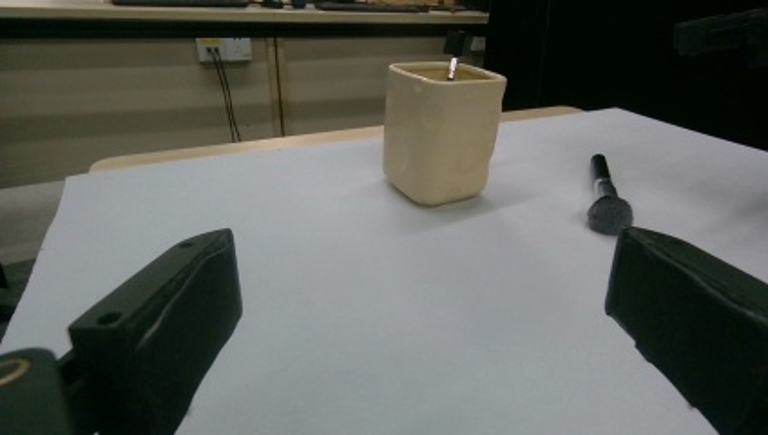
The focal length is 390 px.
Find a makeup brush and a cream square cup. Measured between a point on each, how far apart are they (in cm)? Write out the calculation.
Makeup brush: at (609, 214), depth ≈ 32.1 cm
Cream square cup: at (444, 113), depth ≈ 30.1 cm
Gap in the image plane ≈ 15.9 cm
Depth gap = 32.1 − 30.1 = 2.0 cm
Total distance = √(gap in the image plane² + depth gap²) = √(15.9² + 2.0²) = 16.0 cm
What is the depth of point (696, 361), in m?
0.069
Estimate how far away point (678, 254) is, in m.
0.075
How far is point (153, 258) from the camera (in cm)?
27.1
